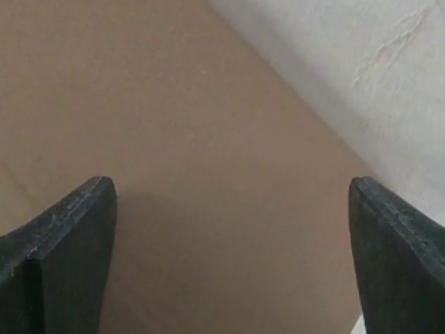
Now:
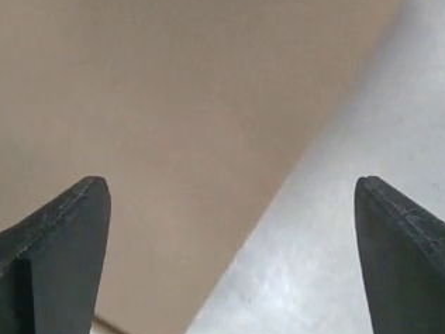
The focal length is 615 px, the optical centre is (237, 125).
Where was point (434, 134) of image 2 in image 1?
hidden
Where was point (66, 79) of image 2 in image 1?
out of view
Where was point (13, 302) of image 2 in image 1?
on the gripper
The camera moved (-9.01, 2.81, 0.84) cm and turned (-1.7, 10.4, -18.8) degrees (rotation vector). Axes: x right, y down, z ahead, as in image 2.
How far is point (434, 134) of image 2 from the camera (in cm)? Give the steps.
In image 1: hidden, so can't triangulate
Depth by eye ≈ 25.8 cm
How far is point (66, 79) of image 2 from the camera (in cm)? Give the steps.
In image 1: out of view, so can't triangulate
Depth by eye ≈ 21.1 cm
